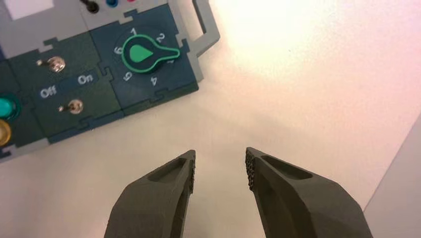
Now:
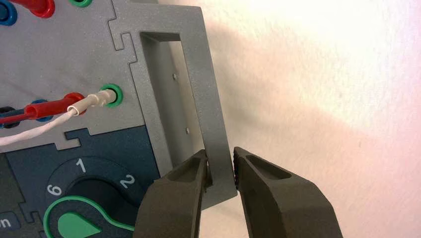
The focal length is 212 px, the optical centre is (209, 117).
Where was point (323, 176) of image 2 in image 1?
[271, 70]
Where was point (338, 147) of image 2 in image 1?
[276, 50]
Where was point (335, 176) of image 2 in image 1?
[278, 70]
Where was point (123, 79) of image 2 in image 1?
out of view
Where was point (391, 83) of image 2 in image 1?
[297, 9]
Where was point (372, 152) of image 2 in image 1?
[295, 52]
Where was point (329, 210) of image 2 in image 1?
on the gripper
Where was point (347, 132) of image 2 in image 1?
[279, 40]
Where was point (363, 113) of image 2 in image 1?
[286, 28]
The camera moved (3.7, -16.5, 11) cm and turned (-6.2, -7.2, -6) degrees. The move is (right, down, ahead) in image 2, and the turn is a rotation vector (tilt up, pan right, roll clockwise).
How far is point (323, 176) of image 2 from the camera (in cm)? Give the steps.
Same point in image 1: (271, 70)
Lens distortion: small
With the camera's turn undone = (271, 70) rotated by (6.2, 7.2, 6) degrees = (310, 51)
Shift in y = 51 - 176 = -125 px
Pixels from centre = 51 - 117 = -66 px
Depth = (focal length · move down - pixels from centre · move ahead) / shift = (212 · (-16.5) - (-66) · 11) / (-125) = (-3498 - (-726)) / (-125) = -2772 / (-125) = 22.2 cm
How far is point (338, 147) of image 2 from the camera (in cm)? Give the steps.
Same point in image 1: (276, 50)
Lens distortion: small
With the camera's turn undone = (276, 50) rotated by (6.2, 7.2, 6) degrees = (319, 29)
Shift in y = 29 - 147 = -118 px
Pixels from centre = 29 - 117 = -88 px
Depth = (focal length · move down - pixels from centre · move ahead) / shift = (212 · (-16.5) - (-88) · 11) / (-118) = (-3498 - (-968)) / (-118) = -2530 / (-118) = 21.4 cm
